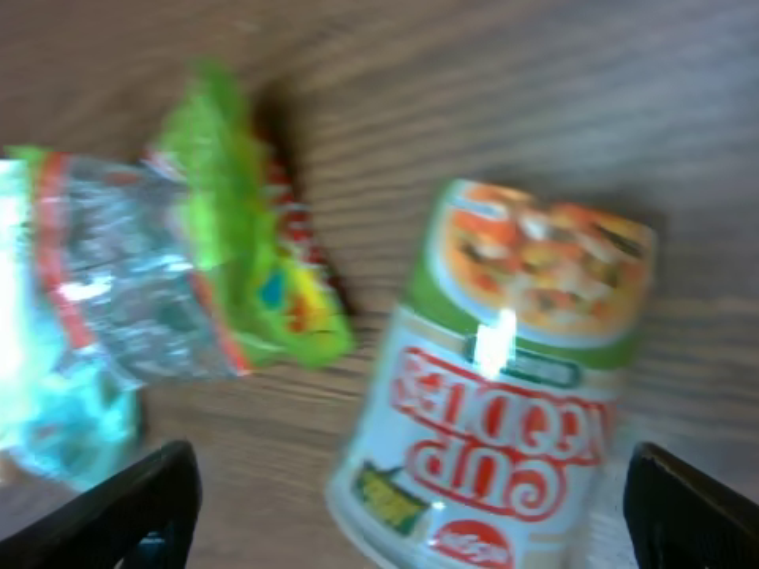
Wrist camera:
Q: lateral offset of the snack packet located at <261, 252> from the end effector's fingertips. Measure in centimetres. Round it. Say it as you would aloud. seven centimetres to the left
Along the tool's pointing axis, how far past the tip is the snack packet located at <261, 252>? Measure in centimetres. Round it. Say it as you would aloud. fourteen centimetres
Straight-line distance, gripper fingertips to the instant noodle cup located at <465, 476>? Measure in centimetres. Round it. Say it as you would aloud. five centimetres
